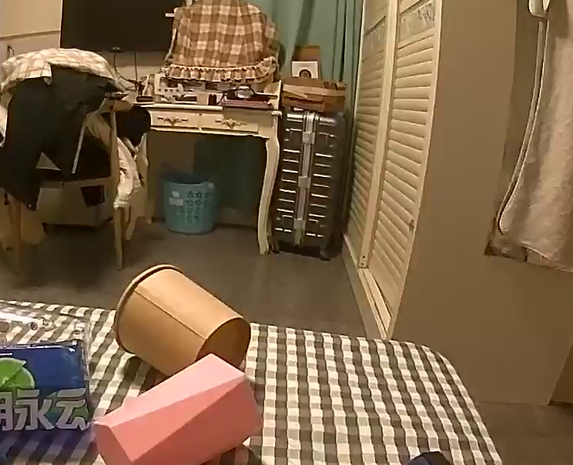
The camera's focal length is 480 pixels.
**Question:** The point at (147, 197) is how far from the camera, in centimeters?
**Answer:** Around 257.0 cm.

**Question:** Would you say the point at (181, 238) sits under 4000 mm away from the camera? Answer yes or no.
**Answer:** Yes.

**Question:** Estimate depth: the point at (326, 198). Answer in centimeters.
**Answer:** Around 226.5 cm.

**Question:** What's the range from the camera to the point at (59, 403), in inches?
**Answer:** Around 10.5 in.

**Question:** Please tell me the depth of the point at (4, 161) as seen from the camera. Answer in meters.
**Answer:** Around 1.487 m.

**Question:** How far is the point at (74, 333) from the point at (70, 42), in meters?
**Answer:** Around 2.629 m.

